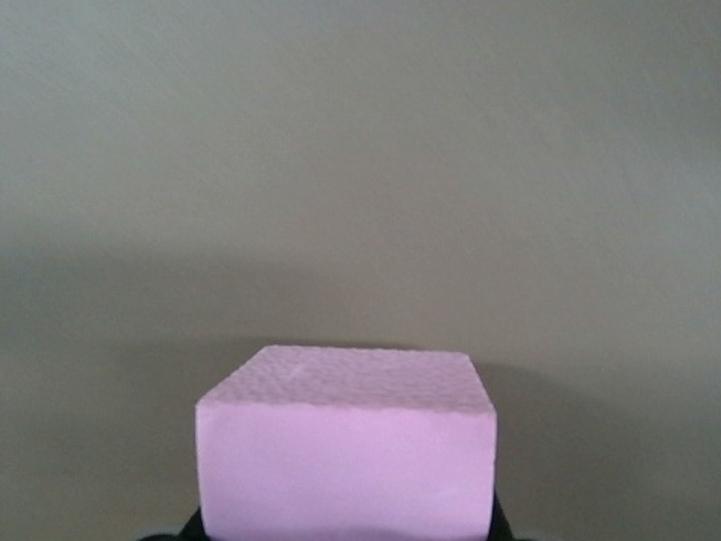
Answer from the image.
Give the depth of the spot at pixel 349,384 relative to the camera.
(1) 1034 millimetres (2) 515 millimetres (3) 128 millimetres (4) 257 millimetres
(3) 128 millimetres
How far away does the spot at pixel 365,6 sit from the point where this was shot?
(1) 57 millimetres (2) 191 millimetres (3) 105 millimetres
(2) 191 millimetres
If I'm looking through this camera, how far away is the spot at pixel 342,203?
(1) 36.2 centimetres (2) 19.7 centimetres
(2) 19.7 centimetres
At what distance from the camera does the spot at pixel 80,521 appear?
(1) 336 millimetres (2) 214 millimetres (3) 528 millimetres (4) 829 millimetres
(2) 214 millimetres
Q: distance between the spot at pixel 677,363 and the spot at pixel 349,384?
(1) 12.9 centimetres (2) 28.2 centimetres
(1) 12.9 centimetres
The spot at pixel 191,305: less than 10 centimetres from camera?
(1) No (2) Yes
(1) No
